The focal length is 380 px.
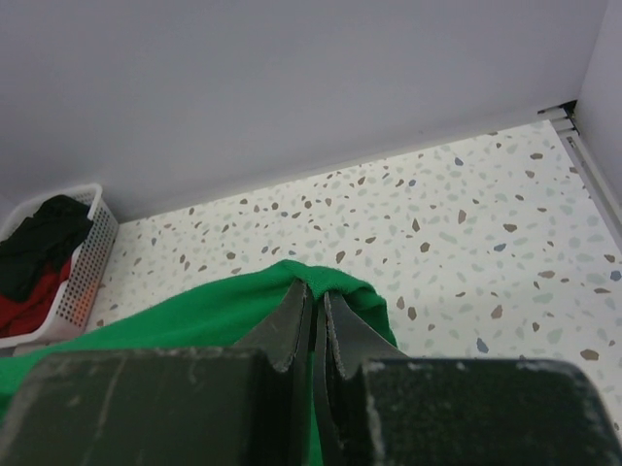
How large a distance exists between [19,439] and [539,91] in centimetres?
79.9

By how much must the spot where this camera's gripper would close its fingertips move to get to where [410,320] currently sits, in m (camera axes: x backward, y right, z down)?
(-0.410, 0.136, 0.102)

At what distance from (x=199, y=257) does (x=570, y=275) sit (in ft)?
2.059

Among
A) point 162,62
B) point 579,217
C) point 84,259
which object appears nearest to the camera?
point 579,217

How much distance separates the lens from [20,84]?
0.622 metres

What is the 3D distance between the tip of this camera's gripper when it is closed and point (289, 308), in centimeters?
4.3

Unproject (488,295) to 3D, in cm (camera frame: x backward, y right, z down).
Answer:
(-54.3, 24.2, 8.1)

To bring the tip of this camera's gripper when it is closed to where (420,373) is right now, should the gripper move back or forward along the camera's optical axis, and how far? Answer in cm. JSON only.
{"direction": "back", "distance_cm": 11.6}

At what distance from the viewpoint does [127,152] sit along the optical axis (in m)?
0.754

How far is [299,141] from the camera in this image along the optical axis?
0.742 m

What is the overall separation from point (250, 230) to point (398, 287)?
316 mm

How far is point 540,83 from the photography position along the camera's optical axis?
644 millimetres

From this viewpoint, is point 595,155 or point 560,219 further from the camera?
point 595,155

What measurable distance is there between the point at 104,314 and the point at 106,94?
1.370 ft

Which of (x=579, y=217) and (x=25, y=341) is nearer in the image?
(x=579, y=217)

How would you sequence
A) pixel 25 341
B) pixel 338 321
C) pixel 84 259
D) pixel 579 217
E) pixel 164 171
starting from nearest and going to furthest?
pixel 338 321
pixel 579 217
pixel 25 341
pixel 84 259
pixel 164 171

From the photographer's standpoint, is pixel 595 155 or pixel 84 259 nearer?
pixel 595 155

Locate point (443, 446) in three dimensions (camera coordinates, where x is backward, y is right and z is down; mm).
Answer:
(-30, 10, 16)

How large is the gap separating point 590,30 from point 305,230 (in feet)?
1.787

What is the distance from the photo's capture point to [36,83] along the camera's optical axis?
0.621m

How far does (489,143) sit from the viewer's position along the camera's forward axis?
67.7 cm

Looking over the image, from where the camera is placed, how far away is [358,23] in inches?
21.81

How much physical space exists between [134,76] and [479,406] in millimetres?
718

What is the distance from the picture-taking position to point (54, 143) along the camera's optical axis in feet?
2.390

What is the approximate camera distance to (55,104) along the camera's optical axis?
25.79 inches

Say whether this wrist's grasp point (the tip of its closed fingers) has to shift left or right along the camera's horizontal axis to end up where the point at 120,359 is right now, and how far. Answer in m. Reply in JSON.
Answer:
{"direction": "left", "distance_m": 0.016}

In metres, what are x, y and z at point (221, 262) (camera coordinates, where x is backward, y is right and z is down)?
(-0.731, -0.186, 0.045)
